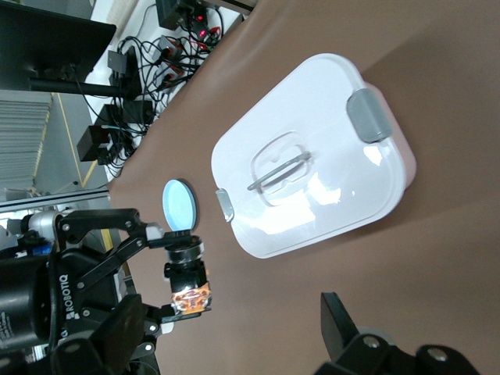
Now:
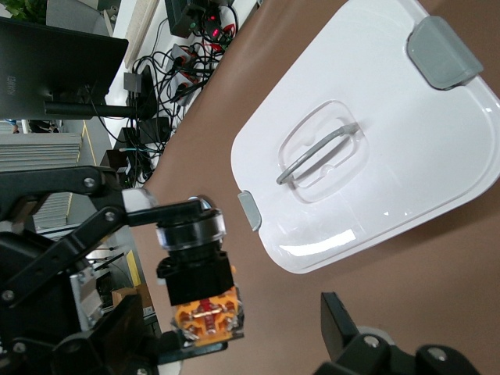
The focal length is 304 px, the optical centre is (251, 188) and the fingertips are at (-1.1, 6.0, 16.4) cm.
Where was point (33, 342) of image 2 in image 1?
[94, 310]
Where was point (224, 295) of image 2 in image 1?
[201, 287]
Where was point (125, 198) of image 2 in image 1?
[147, 231]
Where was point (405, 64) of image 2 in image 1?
[344, 118]
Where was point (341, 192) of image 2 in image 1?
[294, 201]
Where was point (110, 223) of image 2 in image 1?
[139, 246]
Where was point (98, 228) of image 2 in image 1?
[131, 249]
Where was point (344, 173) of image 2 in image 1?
[298, 188]
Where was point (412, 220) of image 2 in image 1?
[341, 228]
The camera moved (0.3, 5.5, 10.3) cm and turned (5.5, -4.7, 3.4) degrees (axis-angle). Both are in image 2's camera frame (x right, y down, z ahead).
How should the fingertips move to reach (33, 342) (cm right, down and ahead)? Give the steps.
In image 1: (94, 310)
Lens distortion: small
Corrected for the turn = (94, 310) rotated by (-5.5, 4.7, -3.4) degrees = (126, 349)
Shift in x = 126 - 33 = 93 px
Pixels from centre = 126 - 251 = -125 px
Depth = (focal length * move right - pixels from centre * move ahead) / shift = (304 * 0.3 - (-125) * 10.3) / 93 = (91.2 - (-1287.5)) / 93 = 1378.7 / 93 = 14.8 cm
Right of the camera: about -10.8 cm
Down from the camera: about 7.6 cm
Offset = (right, down, depth) - fingertips = (-10.8, 7.6, 14.8) - (-1.1, 6.0, 16.4) = (-9.7, 1.6, -1.6) cm
Is that point where the fingertips would close? no
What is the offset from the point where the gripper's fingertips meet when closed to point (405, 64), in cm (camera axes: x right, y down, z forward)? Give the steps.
In image 1: (344, 118)
Lens distortion: small
Corrected for the turn = (344, 118) rotated by (-5.5, 4.7, -3.4) degrees = (366, 140)
Shift in y = 140 - 64 = 76 px
Pixels from centre = 140 - 188 = -48 px
Depth = (focal length * move down - pixels from centre * move ahead) / shift = (304 * 5.5 - (-48) * 10.3) / 76 = (1672 - (-494.4)) / 76 = 2166.4 / 76 = 28.5 cm
Right of the camera: about 14.6 cm
Down from the camera: about -11.8 cm
Offset = (right, down, depth) - fingertips = (14.6, -11.8, 28.5) - (-1.1, 6.0, 16.4) = (15.7, -17.8, 12.1) cm
Is that point where the fingertips would close? no
